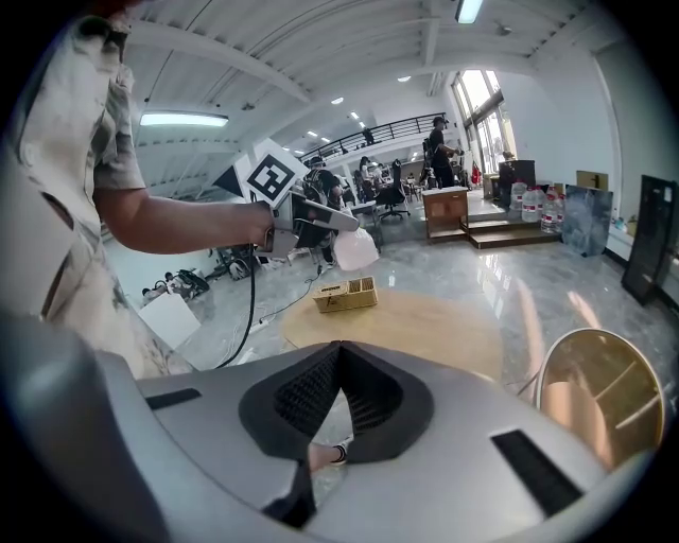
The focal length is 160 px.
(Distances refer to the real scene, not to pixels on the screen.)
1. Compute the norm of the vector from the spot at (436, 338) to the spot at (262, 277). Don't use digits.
Three hundred thirty-one centimetres
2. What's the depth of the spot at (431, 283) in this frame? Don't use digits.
One hundred fifty-four centimetres
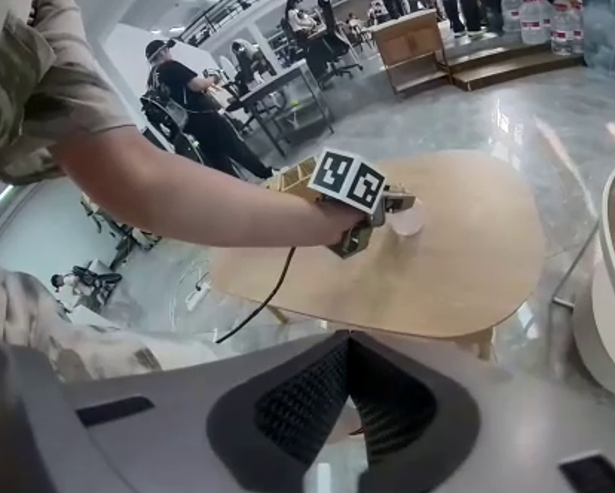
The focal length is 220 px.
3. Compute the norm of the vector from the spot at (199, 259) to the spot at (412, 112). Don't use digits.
Two hundred forty-five centimetres
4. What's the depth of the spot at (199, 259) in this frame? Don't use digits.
Two hundred twelve centimetres
